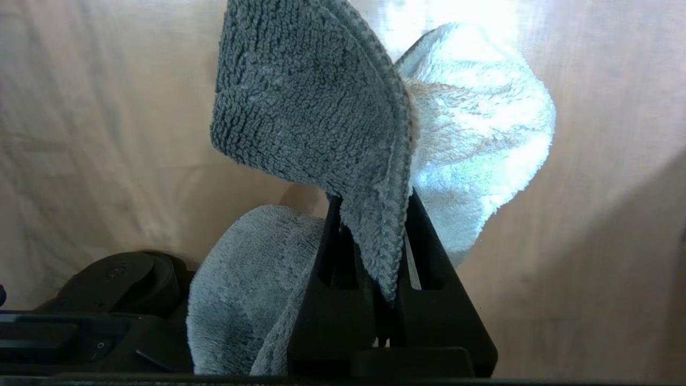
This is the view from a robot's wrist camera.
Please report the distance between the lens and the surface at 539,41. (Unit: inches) ~16.1in
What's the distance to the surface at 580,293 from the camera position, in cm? ~57.1cm
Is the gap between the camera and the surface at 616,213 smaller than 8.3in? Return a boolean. false
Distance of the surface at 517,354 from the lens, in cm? ~62.8cm
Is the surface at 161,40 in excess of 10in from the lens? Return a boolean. true
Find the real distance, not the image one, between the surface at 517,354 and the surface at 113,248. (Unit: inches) ~28.7in
